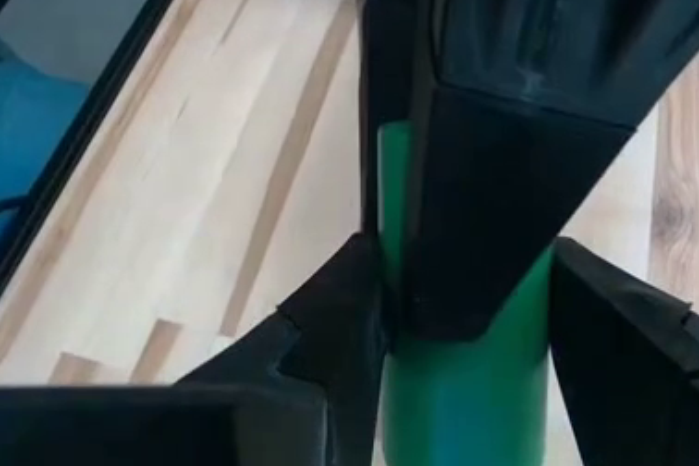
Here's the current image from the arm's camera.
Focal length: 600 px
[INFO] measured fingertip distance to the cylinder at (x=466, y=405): 2.6 cm
